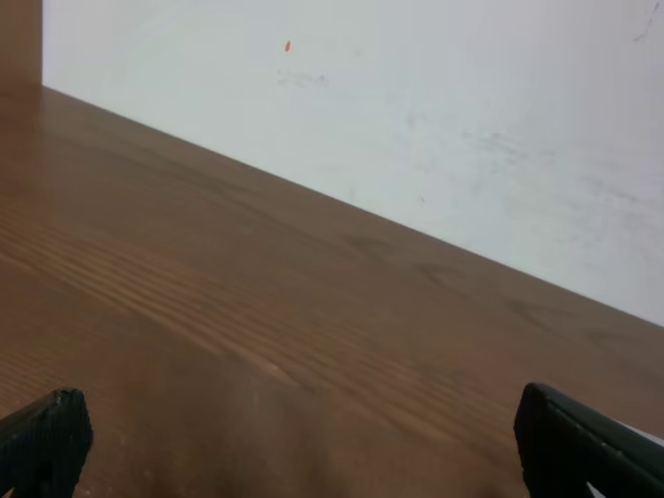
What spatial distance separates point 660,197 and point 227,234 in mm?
503

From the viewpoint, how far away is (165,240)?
42.3cm

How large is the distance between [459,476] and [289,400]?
0.125 meters

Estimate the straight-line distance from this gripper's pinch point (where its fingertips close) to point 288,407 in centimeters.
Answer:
22.6

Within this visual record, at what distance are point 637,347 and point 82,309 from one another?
1.947ft

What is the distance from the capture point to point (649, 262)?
0.591m

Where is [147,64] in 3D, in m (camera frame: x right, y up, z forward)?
(-0.258, 0.258, 0.604)

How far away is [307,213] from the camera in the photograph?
570 mm

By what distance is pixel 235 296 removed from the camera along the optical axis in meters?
0.388

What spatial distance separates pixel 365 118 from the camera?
580 mm

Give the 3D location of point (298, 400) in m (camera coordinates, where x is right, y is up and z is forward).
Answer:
(-0.025, -0.107, 0.316)

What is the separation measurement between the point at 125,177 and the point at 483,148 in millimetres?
431

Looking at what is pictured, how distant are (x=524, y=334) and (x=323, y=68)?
39.0 cm

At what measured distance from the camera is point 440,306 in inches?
19.23

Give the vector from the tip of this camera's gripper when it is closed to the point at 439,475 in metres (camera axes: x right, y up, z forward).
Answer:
(0.080, -0.116, 0.209)

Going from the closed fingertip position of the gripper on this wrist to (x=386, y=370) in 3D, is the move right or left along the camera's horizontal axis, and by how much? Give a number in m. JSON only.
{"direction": "right", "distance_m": 0.053}

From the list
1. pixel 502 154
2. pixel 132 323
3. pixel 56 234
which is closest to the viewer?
pixel 132 323

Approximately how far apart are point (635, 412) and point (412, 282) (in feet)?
0.773

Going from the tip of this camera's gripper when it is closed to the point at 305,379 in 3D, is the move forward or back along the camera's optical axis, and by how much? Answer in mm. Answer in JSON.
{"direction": "forward", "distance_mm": 240}

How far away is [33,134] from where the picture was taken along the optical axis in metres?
0.512

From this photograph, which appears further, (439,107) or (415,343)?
(439,107)

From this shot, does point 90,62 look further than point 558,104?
Yes

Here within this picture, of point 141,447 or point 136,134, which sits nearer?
point 141,447

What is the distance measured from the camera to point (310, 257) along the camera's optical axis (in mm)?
484

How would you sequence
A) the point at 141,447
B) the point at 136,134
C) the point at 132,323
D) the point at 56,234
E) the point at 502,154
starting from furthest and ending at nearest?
the point at 136,134 > the point at 502,154 > the point at 56,234 > the point at 132,323 > the point at 141,447

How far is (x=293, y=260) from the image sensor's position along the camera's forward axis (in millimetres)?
468

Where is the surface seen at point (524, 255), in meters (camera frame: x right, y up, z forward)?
(0.254, -0.008, 0.618)
